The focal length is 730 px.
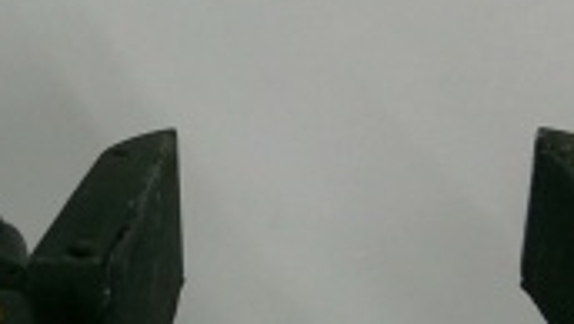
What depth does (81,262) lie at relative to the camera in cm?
7.1

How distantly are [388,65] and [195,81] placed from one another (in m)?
0.08

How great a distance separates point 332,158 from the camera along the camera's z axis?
11.24 inches

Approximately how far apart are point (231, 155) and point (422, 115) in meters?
0.08

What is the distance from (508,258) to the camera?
0.861 ft

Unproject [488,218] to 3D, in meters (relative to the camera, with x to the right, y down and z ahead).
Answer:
(0.075, 0.021, 0.271)

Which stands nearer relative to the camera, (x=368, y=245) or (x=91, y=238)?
(x=91, y=238)

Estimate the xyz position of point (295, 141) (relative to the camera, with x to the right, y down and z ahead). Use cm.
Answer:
(0.4, -0.8, 29.0)

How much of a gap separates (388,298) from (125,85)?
14.0 centimetres

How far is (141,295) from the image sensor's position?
8.1 centimetres

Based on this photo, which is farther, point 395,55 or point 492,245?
point 395,55

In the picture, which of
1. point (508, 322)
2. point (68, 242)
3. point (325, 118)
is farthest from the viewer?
point (325, 118)

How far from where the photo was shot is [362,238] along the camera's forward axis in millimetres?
267

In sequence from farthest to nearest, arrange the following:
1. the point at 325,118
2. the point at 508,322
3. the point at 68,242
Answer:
the point at 325,118, the point at 508,322, the point at 68,242

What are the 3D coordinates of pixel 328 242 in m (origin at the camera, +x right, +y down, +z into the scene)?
(0.015, 0.029, 0.266)

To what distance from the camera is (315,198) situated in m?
0.28

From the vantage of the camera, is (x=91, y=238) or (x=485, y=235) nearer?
(x=91, y=238)

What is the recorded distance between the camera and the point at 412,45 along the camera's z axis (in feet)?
1.04

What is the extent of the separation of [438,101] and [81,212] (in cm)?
23.6

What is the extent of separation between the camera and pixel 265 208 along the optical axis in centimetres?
27.4

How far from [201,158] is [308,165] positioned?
4.2cm

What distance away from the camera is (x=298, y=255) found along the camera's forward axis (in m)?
0.26

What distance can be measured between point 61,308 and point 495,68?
0.878 feet
